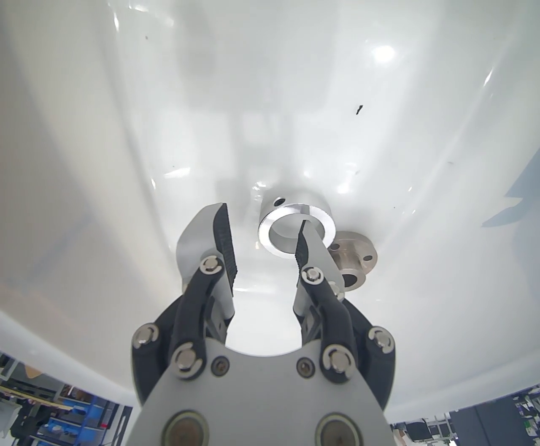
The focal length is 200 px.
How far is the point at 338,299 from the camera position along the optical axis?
8.1cm

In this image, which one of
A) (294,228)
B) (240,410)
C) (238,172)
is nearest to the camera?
(240,410)

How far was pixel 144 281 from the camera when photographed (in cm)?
20.1

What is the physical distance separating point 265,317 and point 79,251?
192 mm

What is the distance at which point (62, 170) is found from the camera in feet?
0.383

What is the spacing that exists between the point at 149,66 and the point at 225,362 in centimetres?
12.4

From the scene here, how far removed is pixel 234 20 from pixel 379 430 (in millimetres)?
143

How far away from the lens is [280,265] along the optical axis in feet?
0.574

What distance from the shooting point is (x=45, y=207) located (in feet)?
0.364

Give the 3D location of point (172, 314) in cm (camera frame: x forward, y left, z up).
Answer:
(7.6, 3.5, -3.4)

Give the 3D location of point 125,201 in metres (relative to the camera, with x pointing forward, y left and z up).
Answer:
(0.139, 0.097, 0.017)

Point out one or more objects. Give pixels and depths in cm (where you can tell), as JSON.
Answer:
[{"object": "brass-coloured flanged hub", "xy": [354, 262], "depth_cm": 14.1}, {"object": "clear tray", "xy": [85, 169]}, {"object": "silver collar ring", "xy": [291, 221]}]

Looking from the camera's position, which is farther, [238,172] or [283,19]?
[238,172]

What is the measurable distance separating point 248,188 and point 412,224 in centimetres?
11.8

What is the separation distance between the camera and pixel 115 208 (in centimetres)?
14.4

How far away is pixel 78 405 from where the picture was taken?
127.41 inches

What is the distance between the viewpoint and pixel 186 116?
0.332 ft

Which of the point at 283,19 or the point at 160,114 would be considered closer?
the point at 283,19
